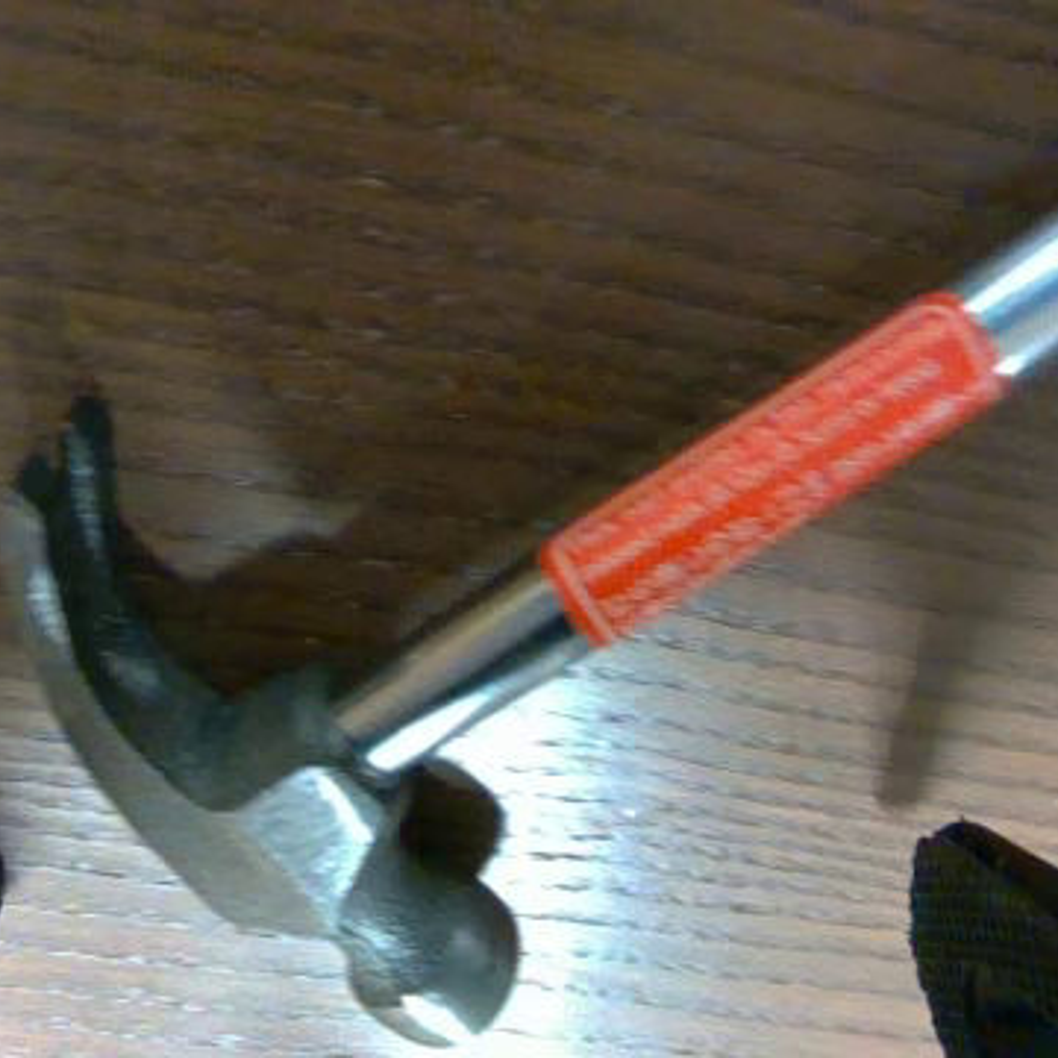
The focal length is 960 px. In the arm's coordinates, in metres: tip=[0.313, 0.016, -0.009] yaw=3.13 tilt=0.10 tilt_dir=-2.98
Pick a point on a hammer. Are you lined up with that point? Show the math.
Hammer: at (280, 789)
Going straight down, the gripper lands at: (443, 868)
Gap right in the image: about -0.014 m
Gap up in the image: about 0.018 m
Image right, in the arm's axes = (cos(yaw), sin(yaw)) = (cos(3.13), sin(3.13)) = (-1.000, 0.012)
Image up, in the arm's axes = (-sin(yaw), cos(yaw)) = (-0.012, -1.000)
Move = gap right * image right + gap up * image up = -0.014 * (-1.000, 0.012) + 0.018 * (-0.012, -1.000) = (0.014, -0.018) m
New position = tip + move = (0.313, 0.016) + (0.014, -0.018) = (0.327, -0.002) m
Distance to move = sqrt(0.014^2 + (-0.018)^2) = 0.023 m
Lined up (within 0.02 m)? 0.023 >= 0.02, so no
